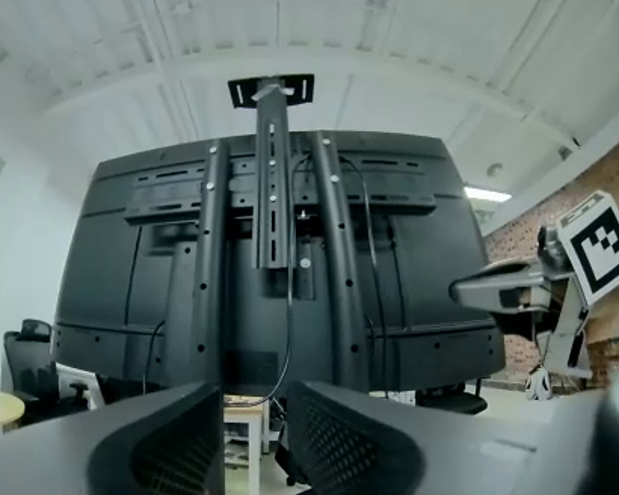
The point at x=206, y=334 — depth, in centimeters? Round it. Its depth is about 28 cm.
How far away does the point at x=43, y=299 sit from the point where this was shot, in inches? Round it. I'd say 40 in.
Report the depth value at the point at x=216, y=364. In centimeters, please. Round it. The camera is 27 cm from the point at x=216, y=364.
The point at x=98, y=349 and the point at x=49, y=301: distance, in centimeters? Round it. My estimate is 190 cm.
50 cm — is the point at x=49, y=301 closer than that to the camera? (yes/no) No
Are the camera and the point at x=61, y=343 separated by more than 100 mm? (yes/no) Yes
